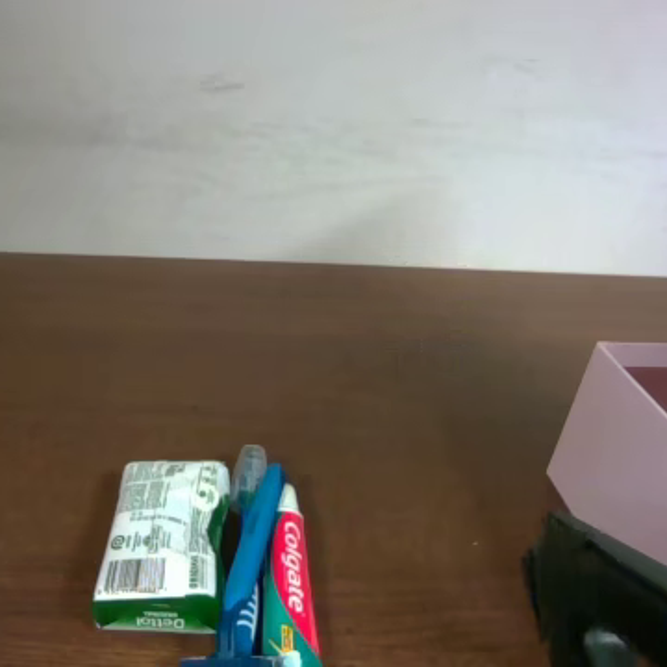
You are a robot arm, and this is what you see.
The side-to-side move that centers the gripper on the toothpaste tube near column 288, row 617 is 17 millimeters to the right.
Seen from the wrist camera, the toothpaste tube near column 288, row 617 sits off the gripper axis vertically, at 144 millimeters down.
The toothpaste tube near column 288, row 617 lies ahead of the gripper tips, along the gripper axis, by 103 millimeters.
